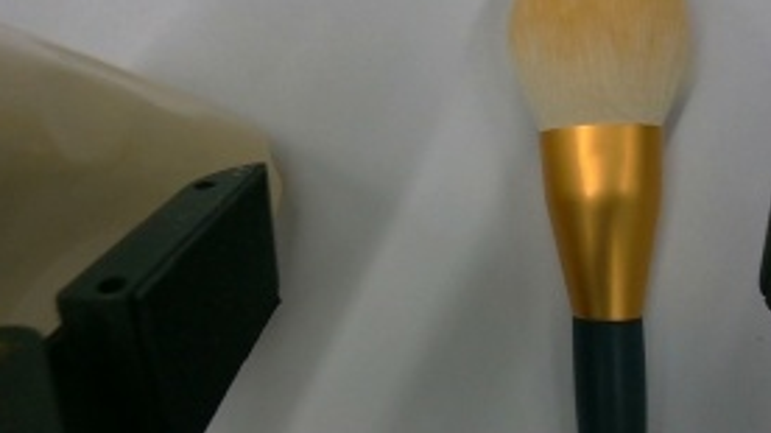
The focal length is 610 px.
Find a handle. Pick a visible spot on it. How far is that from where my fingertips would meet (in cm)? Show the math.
Where the fingertips would meet: pixel (523, 190), depth ≈ 11.4 cm
Handle: pixel (610, 339), depth ≈ 14.1 cm
Forward = object depth − fingertip depth = 14.1 − 11.4 = 2.7 cm
Right of the fingertips ≈ 2.3 cm
Down from the fingertips ≈ 3.6 cm
Total distance = √(forward² + right² + down²) = √(2.7² + 2.3² + 3.6²) = 5.1 cm
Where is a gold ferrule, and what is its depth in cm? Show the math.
Location: (601, 157)
Edges: (600, 127), (600, 319)
Apparent size = 319 − 127 = 192 px
Physical size ≈ 4.5 cm
Distance = focal length × physical size ÷ apparent size = 610 × 4.5 ÷ 192 = 14.3 cm
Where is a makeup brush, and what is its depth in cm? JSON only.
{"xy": [596, 26], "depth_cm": 13.9}
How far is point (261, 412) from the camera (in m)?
0.173
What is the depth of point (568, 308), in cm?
16.0
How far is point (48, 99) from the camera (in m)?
0.098
